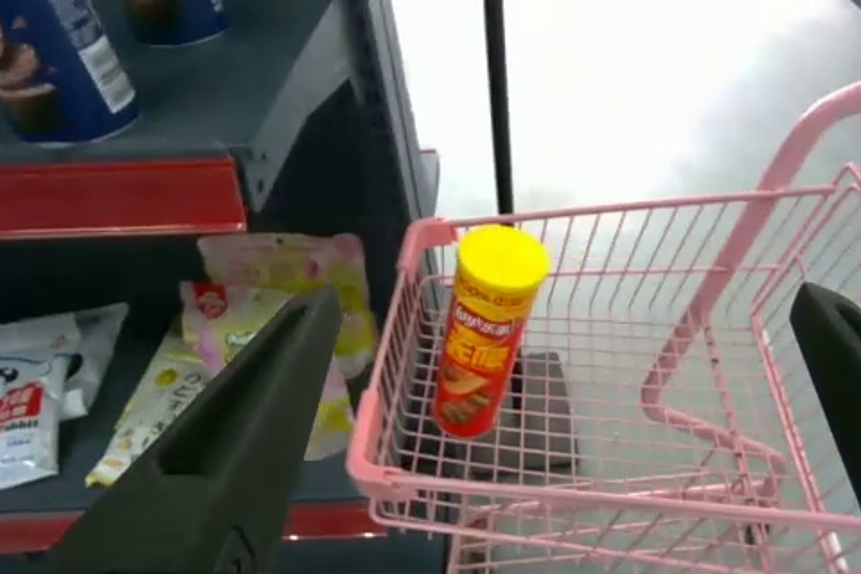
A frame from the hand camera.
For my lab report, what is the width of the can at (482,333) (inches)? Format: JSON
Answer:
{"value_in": 2.4}
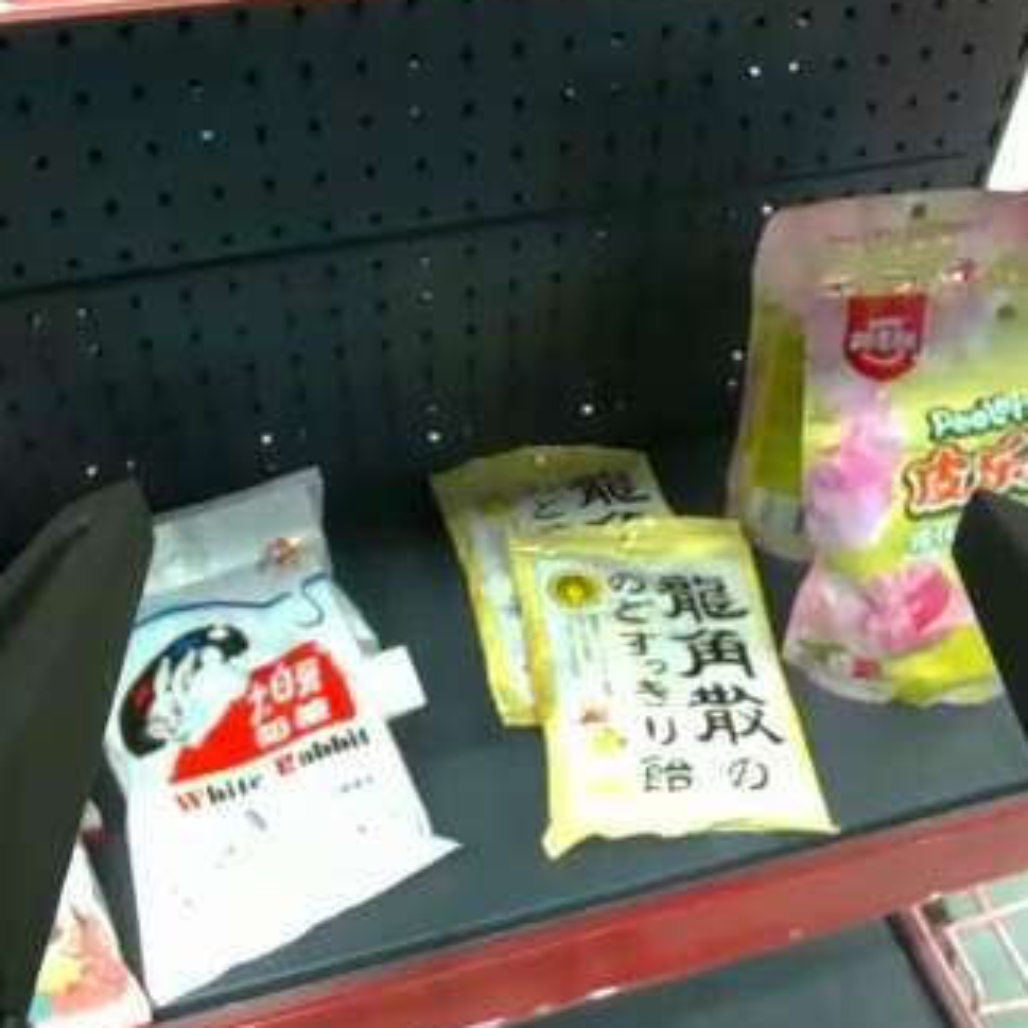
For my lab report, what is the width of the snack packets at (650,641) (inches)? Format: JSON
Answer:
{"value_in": 4.8}
